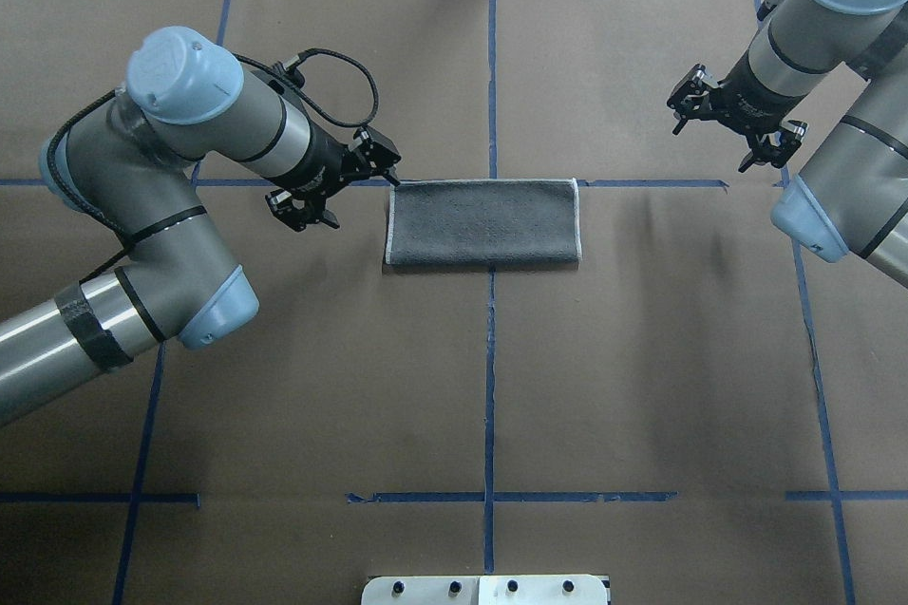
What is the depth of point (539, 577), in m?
0.71
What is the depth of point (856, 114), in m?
0.56
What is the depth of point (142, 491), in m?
0.76
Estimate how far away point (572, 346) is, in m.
0.82
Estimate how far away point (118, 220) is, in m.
0.56
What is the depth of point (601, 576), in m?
0.72
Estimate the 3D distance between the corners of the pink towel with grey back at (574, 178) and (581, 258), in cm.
11.3
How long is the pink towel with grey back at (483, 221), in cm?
25.1
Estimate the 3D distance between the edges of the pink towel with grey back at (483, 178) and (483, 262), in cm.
11.9
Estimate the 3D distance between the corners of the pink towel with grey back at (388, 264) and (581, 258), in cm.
24.7
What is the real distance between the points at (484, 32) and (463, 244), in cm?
34.4
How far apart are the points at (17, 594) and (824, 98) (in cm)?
116.3
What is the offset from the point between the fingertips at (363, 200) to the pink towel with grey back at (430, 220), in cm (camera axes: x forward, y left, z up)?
5.3, -7.7, -2.1
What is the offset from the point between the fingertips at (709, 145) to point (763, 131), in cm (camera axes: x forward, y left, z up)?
-8.6, -3.3, 0.1
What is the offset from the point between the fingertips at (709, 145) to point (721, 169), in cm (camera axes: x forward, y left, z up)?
8.6, -4.2, -1.7
